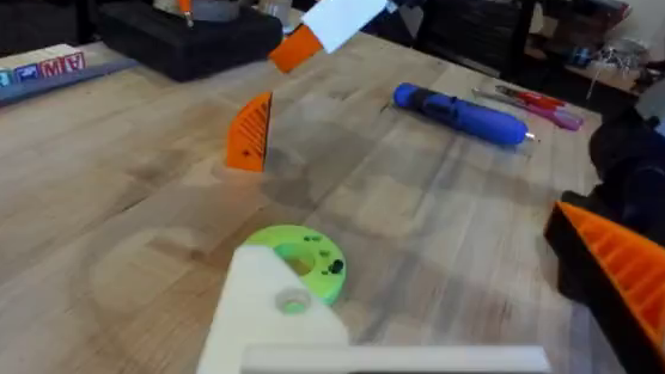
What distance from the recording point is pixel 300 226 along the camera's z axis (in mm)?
419

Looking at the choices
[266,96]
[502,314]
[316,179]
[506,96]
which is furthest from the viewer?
[506,96]

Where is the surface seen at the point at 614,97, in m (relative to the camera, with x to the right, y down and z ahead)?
(1.146, -0.365, 1.734)

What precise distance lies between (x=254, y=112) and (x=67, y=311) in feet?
0.768

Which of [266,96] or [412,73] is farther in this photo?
[412,73]

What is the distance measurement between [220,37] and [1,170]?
33.4cm

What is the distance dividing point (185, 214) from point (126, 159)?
106 millimetres

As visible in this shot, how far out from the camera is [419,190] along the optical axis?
0.509 m

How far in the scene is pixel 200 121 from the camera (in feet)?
1.777

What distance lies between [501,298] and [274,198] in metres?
0.238

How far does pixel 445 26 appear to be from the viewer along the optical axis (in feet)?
5.583

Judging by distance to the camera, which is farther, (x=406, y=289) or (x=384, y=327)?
(x=406, y=289)

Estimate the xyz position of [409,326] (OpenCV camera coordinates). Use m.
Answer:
(0.062, 0.112, 0.345)

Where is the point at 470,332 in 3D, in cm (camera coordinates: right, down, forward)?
(11.3, 11.9, 35.1)

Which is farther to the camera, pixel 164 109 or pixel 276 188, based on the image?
pixel 164 109

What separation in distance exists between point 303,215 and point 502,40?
143.2 centimetres

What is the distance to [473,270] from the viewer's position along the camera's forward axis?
411mm

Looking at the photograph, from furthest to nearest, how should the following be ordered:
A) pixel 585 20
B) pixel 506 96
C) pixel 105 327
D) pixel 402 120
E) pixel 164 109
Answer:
pixel 585 20
pixel 506 96
pixel 402 120
pixel 164 109
pixel 105 327

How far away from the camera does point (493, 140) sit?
64.1cm

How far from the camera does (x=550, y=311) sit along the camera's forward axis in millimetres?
387

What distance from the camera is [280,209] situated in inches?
17.08

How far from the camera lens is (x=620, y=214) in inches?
16.38

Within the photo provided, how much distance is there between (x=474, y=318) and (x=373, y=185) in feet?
0.622
